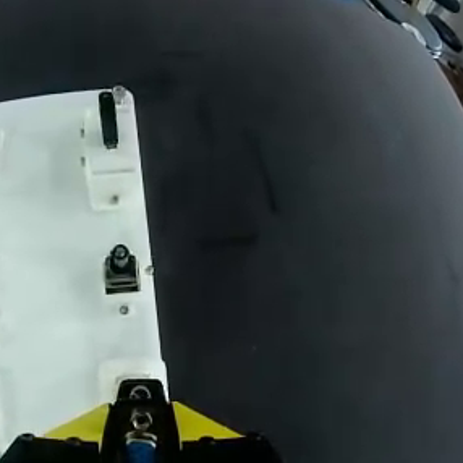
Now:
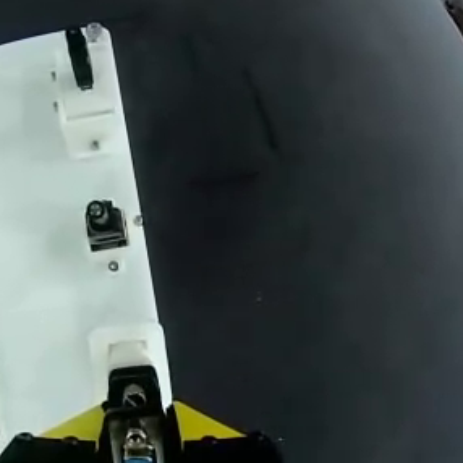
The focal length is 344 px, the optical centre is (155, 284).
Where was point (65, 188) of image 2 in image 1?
[85, 236]
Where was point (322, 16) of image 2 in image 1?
[325, 85]
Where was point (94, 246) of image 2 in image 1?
[109, 290]
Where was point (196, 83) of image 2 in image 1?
[207, 148]
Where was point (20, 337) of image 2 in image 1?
[32, 367]
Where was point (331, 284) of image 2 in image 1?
[323, 335]
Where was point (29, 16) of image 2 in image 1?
[60, 71]
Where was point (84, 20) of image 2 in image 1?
[111, 81]
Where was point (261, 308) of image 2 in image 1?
[257, 356]
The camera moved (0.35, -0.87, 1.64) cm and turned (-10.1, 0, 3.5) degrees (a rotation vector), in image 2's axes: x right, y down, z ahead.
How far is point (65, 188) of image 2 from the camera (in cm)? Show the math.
Same point in image 1: (85, 236)
Lens distortion: too large to triangulate
Depth by eye ≈ 16.2 cm
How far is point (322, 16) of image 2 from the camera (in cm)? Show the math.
Same point in image 1: (325, 85)
Lens distortion: too large to triangulate
Depth by eye ≈ 18.7 cm
